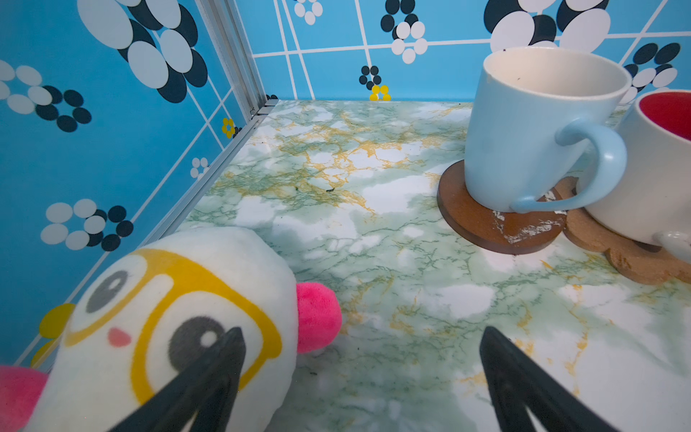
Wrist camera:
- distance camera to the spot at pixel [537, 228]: 21.4 cm.
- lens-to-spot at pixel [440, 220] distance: 23.8 cm.
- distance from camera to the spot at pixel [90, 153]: 23.2 cm.
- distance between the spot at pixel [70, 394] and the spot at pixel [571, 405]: 16.3 cm.
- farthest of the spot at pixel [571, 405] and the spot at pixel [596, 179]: The spot at pixel [596, 179].
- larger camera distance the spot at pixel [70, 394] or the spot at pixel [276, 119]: The spot at pixel [276, 119].
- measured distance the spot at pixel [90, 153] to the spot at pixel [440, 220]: 34.3 cm.
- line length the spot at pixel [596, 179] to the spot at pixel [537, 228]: 9.3 cm.
